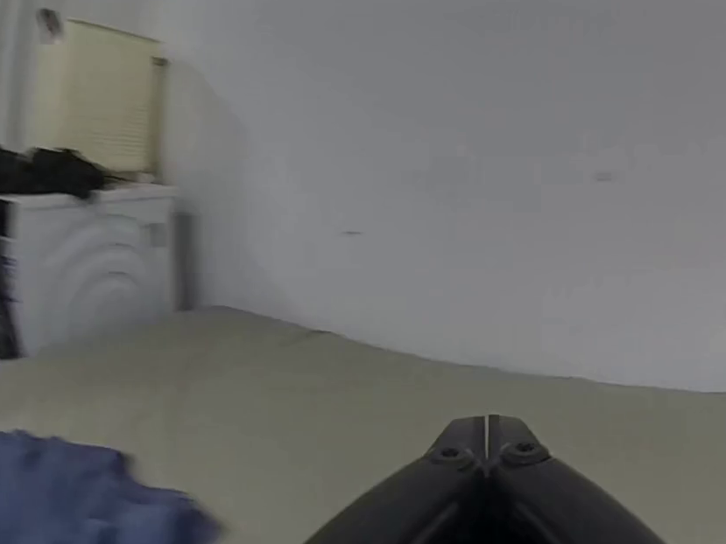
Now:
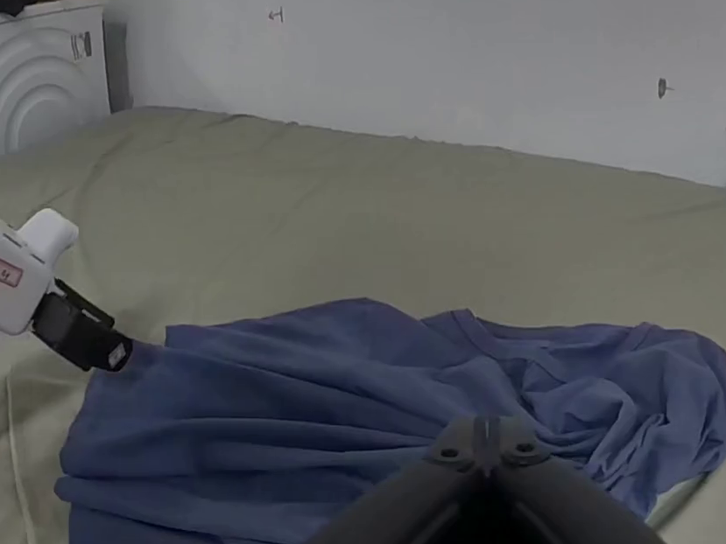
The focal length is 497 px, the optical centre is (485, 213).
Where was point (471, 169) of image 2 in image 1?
[559, 411]
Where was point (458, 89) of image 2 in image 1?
[536, 319]
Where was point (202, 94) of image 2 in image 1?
[273, 300]
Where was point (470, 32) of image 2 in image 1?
[549, 264]
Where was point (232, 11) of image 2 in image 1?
[307, 224]
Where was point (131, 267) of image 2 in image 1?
[240, 528]
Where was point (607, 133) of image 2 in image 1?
[682, 358]
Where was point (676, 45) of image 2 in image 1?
out of view
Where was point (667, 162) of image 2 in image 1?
out of view
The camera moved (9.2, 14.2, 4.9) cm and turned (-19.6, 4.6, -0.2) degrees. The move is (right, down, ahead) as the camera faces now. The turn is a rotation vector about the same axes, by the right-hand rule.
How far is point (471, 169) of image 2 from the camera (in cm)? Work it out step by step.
In image 1: (559, 411)
Lens distortion: too large to triangulate
Depth ≈ 95.5 cm
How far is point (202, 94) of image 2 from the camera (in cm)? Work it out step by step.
In image 1: (273, 300)
Lens distortion: too large to triangulate
Depth ≈ 131.3 cm
